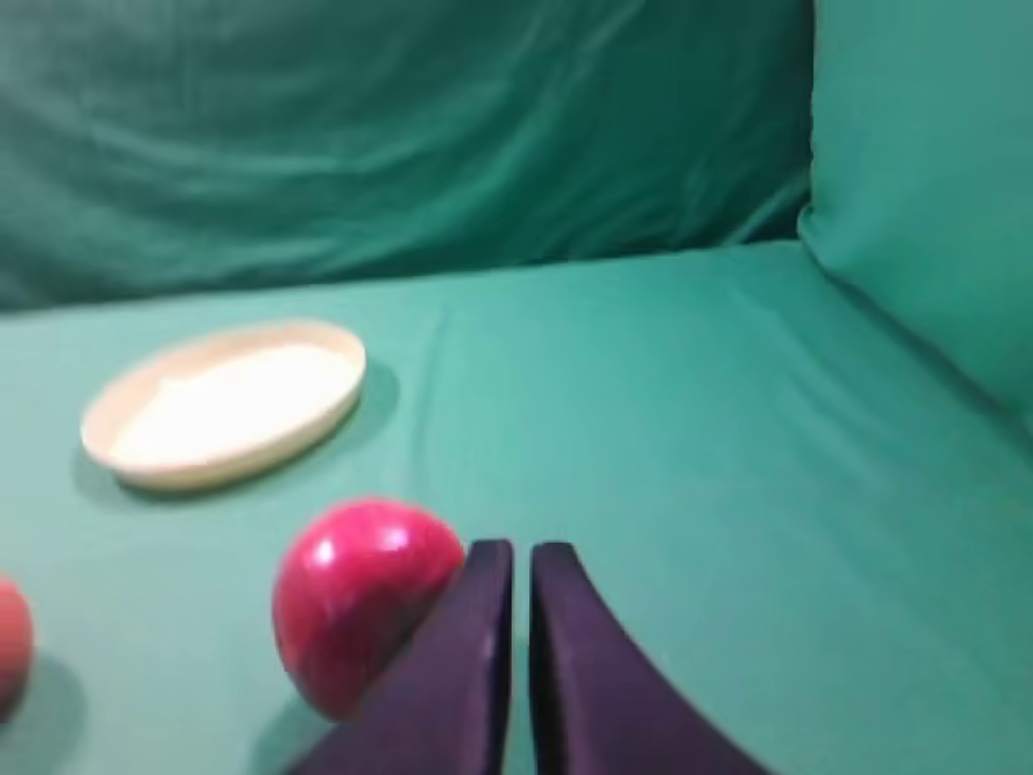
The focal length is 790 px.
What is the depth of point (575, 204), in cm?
73.4
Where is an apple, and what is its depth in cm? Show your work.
Pixel: (372, 565)
Endpoints: (287, 672), (416, 507)
Size in pixels = √((416 - 287)² + (672 - 507)²) = 209 px
Real size ≈ 7.5 cm
Distance = focal length · real size / size in pixels = 790 · 7.5 / 209 = 28.3 cm
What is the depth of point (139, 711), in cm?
34.3
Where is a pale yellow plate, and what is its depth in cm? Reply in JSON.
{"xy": [234, 402], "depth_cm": 56.7}
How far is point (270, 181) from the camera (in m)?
0.745
